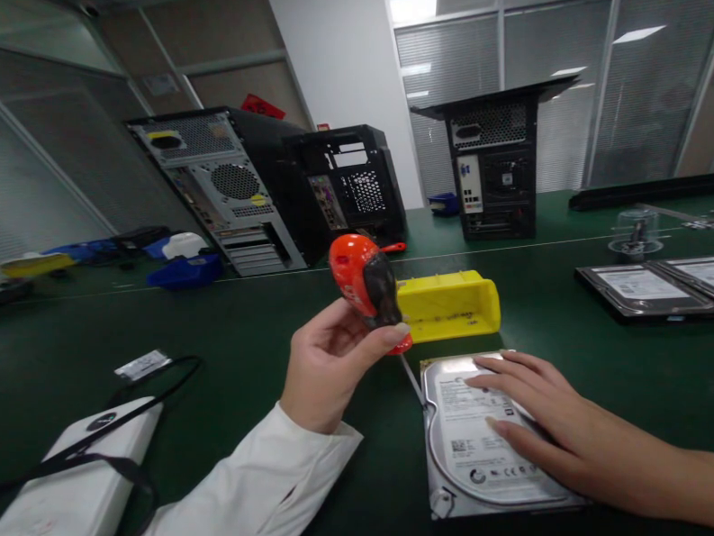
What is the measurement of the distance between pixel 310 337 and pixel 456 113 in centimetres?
57.6

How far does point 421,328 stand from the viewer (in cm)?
36.0

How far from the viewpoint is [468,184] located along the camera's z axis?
0.568 metres

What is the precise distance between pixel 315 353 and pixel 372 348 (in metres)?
0.044

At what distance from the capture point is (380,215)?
663 millimetres

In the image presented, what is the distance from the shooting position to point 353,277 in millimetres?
149

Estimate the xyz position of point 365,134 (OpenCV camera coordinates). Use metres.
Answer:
(0.019, -0.352, 0.557)

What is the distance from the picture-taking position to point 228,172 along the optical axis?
0.598 metres

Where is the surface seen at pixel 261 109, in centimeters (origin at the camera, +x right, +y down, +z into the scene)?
(-89.6, -205.7, 296.4)

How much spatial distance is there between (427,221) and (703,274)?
30.92 inches

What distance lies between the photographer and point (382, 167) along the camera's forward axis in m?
0.596

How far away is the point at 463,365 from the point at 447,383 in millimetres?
30

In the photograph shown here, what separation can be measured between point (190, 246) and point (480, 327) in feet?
3.314

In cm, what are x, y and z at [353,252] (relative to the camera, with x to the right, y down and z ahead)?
(-0.1, -1.1, 14.7)

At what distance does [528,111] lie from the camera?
0.440 m

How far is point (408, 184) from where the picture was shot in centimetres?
290.6

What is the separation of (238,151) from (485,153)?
0.471 meters

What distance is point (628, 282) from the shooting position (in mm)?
305
